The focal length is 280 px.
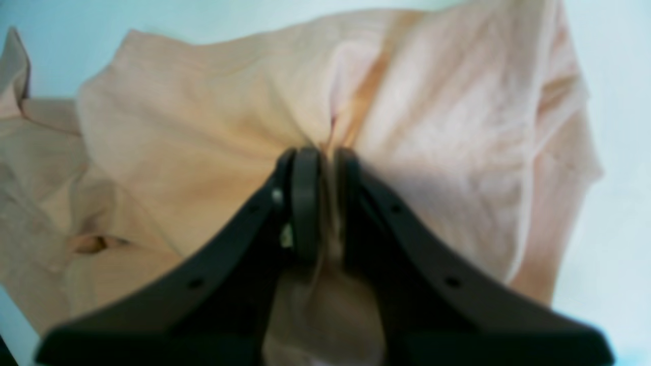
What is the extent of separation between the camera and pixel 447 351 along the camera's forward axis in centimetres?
3.9

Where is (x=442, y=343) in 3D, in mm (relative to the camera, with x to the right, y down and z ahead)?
(17, 23, 40)

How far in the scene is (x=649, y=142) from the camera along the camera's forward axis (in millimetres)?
101

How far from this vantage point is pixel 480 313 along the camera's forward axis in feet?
0.16

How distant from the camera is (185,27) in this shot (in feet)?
0.56

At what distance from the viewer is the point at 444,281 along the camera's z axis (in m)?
0.06

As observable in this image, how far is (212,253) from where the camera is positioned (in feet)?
0.22

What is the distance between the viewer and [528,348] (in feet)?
0.13

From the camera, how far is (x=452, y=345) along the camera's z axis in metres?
0.04

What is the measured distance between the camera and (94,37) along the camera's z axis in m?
0.20

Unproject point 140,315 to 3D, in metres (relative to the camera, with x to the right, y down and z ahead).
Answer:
(-0.033, 0.023, 0.049)

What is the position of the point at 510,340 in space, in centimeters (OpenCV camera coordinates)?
(2.7, 2.3, 4.1)
